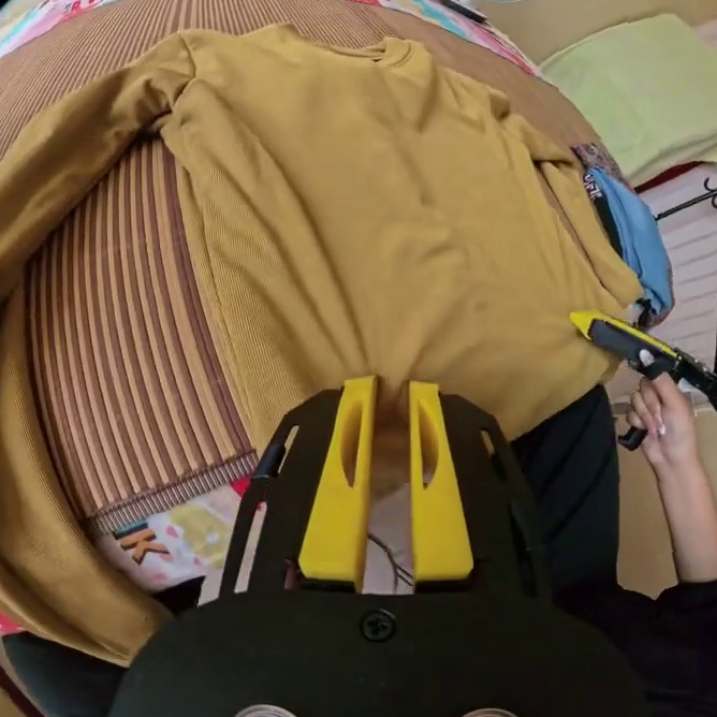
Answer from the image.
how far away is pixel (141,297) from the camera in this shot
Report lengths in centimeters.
18.7 centimeters.
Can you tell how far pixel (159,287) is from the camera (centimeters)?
19.3 centimeters.
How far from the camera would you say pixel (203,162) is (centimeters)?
21.2 centimeters.
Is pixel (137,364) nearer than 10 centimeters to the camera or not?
No.
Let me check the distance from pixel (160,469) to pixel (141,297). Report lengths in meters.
0.119 meters.
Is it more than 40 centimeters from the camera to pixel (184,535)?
No.
